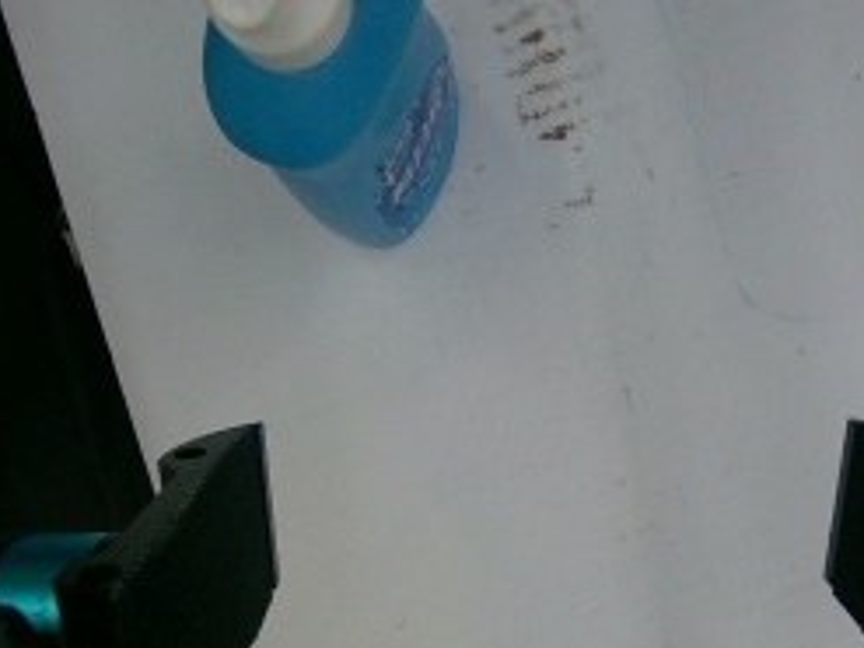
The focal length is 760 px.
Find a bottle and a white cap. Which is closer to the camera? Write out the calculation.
Bottle: pixel (330, 85), depth: about 19.5 cm
White cap: pixel (264, 36), depth: about 17.2 cm
Depths: 17.2 < 19.5
Closer: white cap
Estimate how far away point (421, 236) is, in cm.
36.4
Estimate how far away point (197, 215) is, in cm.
36.7
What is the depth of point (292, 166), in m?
0.211
